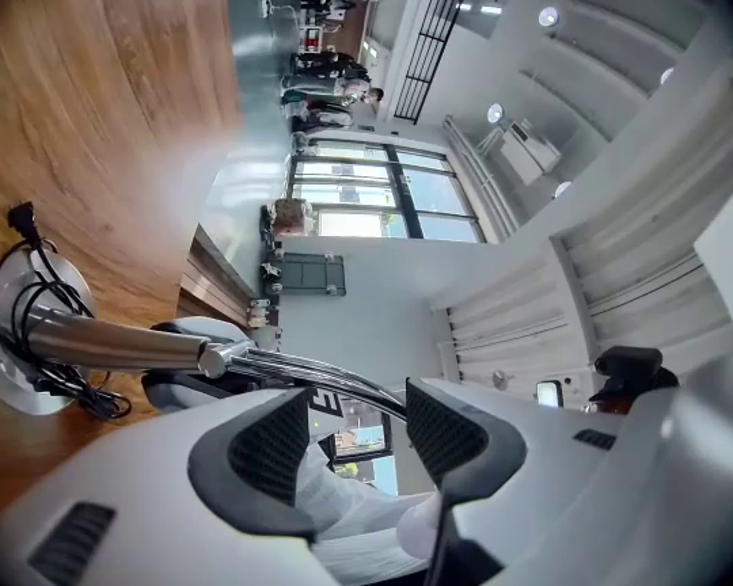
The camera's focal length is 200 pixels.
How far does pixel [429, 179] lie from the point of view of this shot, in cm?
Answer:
Roughly 473.2 centimetres.
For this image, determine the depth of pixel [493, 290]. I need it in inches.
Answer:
Roughly 84.8 inches from the viewpoint.
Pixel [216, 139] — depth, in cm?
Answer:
Looks like 43.2 centimetres.
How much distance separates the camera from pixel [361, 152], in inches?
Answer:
179.4 inches, roughly.
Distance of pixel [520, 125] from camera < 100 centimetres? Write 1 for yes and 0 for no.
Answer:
0
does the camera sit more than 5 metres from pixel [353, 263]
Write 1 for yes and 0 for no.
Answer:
0
